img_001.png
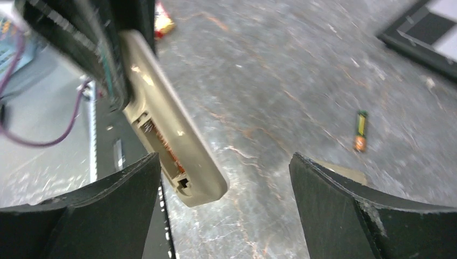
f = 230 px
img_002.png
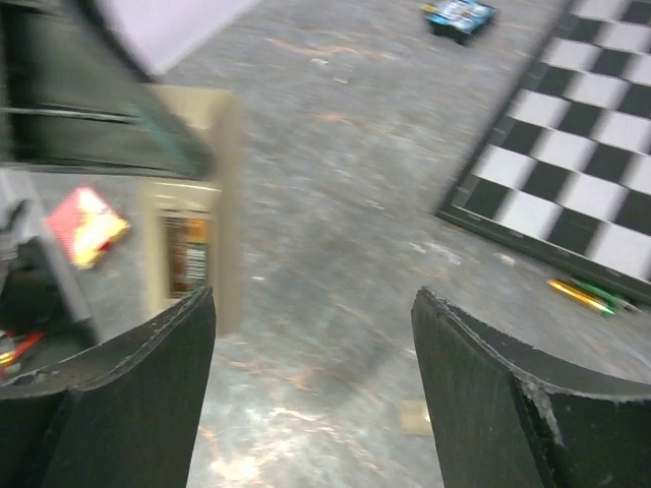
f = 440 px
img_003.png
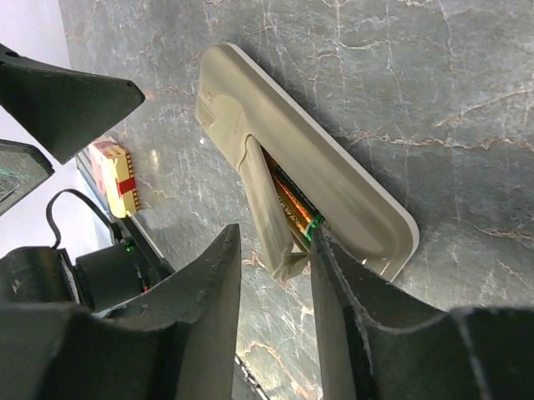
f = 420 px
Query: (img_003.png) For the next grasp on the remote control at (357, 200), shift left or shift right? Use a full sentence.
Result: Relative to the gripper, the remote control at (357, 200) is on the right.
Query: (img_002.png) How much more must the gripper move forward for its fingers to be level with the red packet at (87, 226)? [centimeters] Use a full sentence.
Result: The fingertips would draw level with the red packet at (87, 226) after a forward move of 24.0 centimetres.
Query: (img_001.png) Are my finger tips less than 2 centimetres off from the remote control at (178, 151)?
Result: No
